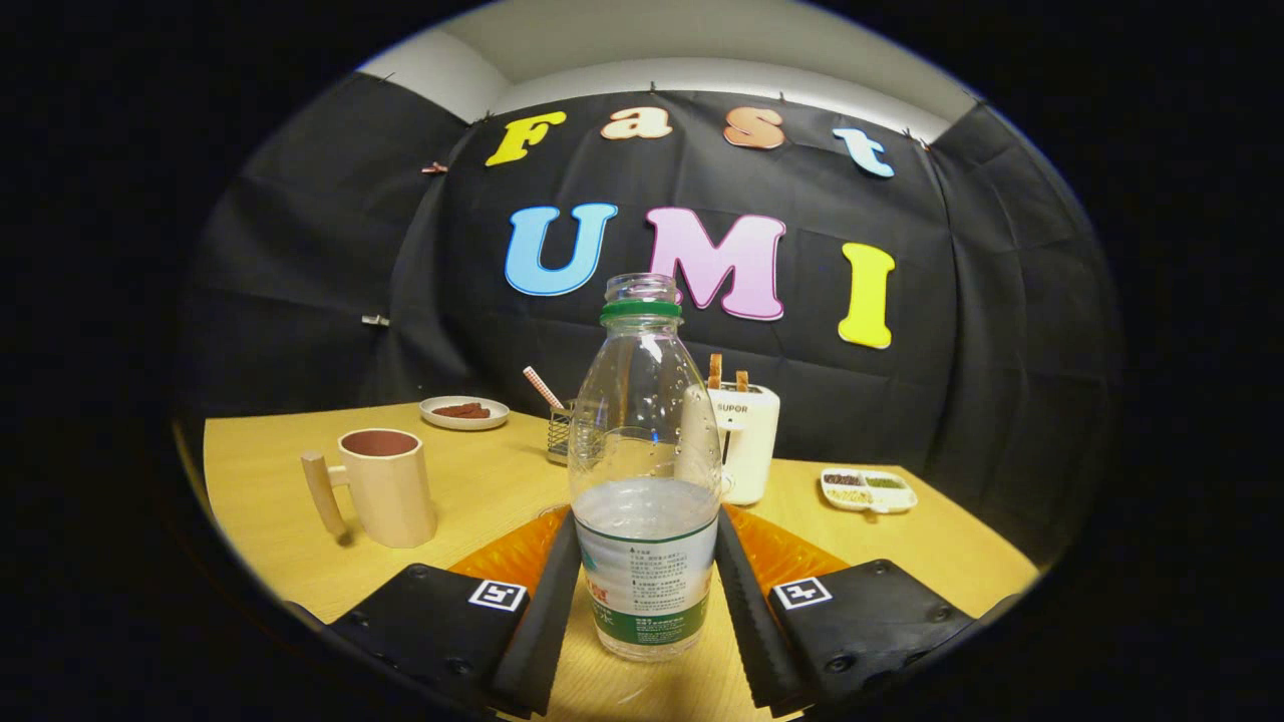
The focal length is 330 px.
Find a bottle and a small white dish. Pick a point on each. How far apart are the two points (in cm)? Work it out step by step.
Bottle: at (644, 454), depth ≈ 10.3 cm
Small white dish: at (469, 424), depth ≈ 55.9 cm
Gap in the image plane ≈ 35.6 cm
Depth gap = 55.9 − 10.3 = 45.6 cm
Distance = √(gap in the image plane² + depth gap²) = √(35.6² + 45.6²) = 57.9 cm
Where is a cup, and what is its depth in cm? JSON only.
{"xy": [381, 472], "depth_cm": 18.1}
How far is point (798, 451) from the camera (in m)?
0.680
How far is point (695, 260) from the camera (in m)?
0.725
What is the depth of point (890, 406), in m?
0.641
